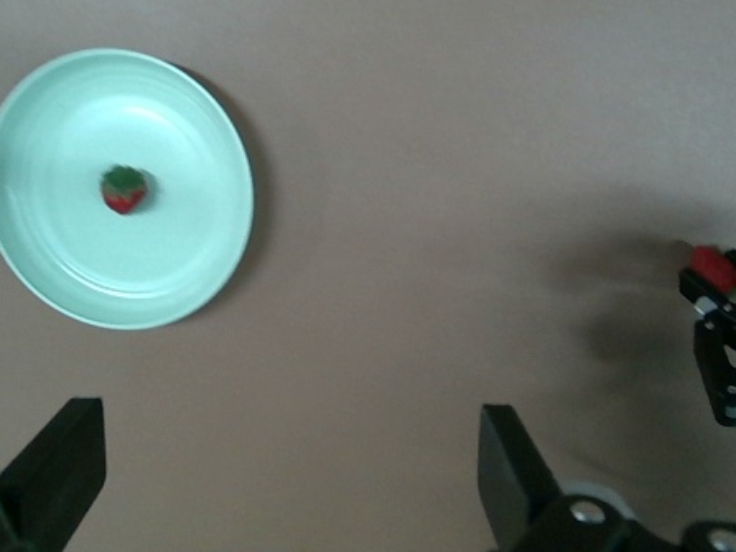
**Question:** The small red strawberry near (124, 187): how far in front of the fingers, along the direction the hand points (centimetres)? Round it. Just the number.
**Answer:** 28

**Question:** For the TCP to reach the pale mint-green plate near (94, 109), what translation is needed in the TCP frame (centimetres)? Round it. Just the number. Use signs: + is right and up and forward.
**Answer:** (-16, 10, 30)

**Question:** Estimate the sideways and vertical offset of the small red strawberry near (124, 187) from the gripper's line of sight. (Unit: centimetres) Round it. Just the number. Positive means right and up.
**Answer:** (-13, 5)

